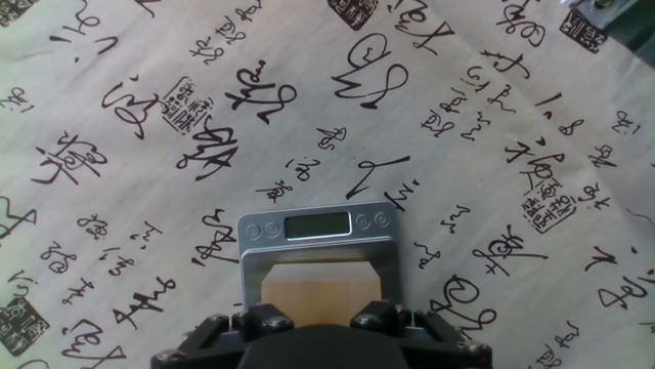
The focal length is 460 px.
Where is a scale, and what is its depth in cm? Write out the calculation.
Location: (338, 234)
Edge pixels: (239, 261), (399, 252)
Span in pixels = sqrt((399 - 239)^2 + (261 - 252)^2) = 160 px
Physical span ≈ 10.2 cm
Distance from the camera = focal length * physical span / span in pixels = 460 * 10.2 / 160 = 29.3 cm
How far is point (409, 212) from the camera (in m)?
0.309
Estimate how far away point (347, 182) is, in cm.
30.8
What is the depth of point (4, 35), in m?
0.304
